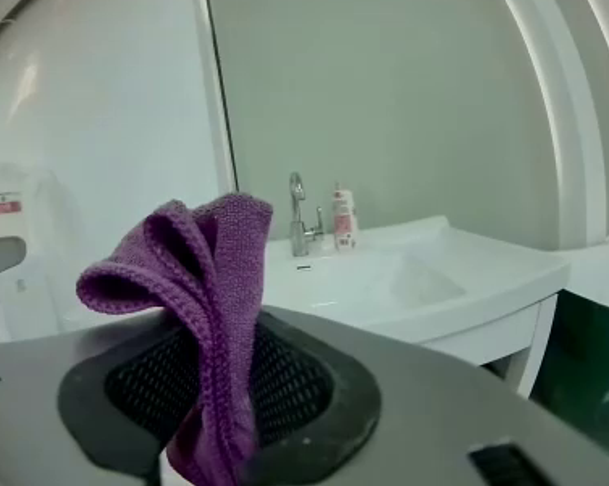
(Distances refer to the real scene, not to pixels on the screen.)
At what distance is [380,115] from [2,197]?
175.4 cm

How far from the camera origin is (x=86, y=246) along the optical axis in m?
0.870

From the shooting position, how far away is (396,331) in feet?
1.250

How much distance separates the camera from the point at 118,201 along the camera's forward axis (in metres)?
0.823

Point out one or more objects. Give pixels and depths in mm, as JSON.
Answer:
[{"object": "basin", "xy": [401, 276], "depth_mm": 630}]

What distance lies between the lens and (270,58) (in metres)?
0.838

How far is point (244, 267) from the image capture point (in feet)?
0.273

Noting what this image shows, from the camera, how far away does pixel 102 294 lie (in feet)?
0.261

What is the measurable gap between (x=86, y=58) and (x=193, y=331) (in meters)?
1.461

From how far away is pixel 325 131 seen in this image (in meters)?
0.921

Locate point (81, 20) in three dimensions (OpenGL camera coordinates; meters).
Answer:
(-1.124, 1.162, -0.572)

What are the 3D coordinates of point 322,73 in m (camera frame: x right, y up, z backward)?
(0.111, 0.674, -0.864)

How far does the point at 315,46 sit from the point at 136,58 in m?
0.802

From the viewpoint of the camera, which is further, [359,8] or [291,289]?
[359,8]

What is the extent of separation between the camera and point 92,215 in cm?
83.6

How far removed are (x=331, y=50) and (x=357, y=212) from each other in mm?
677

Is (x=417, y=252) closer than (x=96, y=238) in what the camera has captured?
Yes
